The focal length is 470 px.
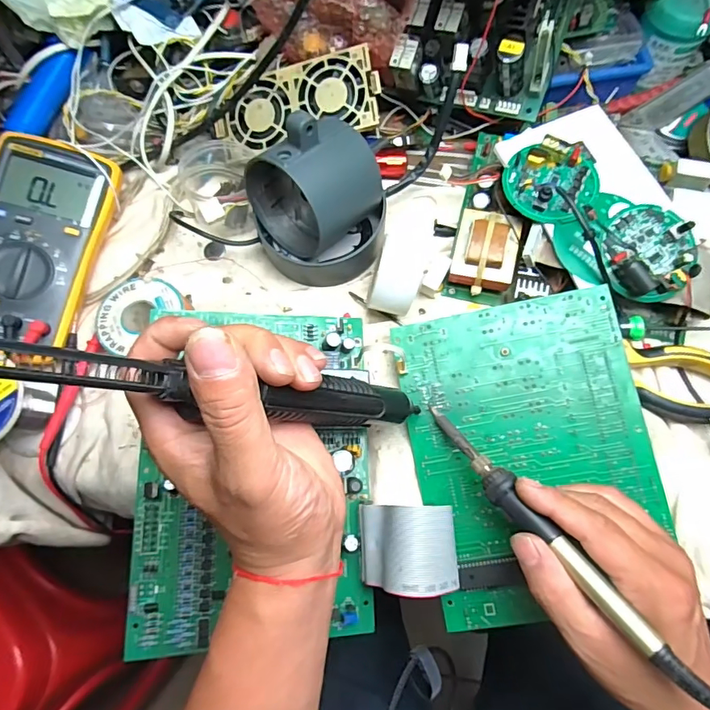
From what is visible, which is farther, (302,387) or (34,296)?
(34,296)

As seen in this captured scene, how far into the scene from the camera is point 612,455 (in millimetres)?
323

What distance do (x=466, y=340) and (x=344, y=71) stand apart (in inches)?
9.69

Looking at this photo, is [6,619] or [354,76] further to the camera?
[6,619]

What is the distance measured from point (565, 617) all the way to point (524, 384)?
0.484ft

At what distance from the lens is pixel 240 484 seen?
0.596 feet

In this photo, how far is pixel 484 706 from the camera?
46.3 centimetres

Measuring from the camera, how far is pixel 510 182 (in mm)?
364

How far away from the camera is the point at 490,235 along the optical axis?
36.5 cm

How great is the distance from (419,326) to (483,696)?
391mm

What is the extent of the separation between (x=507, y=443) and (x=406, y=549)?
10.7 cm

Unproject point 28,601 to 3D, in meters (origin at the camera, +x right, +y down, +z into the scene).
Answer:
(-0.382, 0.289, 0.548)

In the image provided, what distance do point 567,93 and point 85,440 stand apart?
0.495 meters

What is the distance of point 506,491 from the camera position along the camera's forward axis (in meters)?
0.288

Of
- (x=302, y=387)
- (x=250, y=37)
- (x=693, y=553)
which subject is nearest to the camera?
(x=302, y=387)

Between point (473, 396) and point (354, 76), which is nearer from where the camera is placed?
point (473, 396)

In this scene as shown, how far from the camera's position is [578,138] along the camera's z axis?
0.374m

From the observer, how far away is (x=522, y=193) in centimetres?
35.9

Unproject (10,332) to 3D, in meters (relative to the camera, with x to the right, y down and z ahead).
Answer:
(-0.254, -0.017, 0.344)

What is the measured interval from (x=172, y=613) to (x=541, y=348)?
0.307 metres

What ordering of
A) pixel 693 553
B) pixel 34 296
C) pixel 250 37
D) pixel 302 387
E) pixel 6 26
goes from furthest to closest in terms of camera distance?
pixel 6 26 → pixel 250 37 → pixel 34 296 → pixel 693 553 → pixel 302 387

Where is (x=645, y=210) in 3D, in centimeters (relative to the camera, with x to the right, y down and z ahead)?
(21.4, -10.7, 34.5)

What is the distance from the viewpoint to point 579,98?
42.8 cm
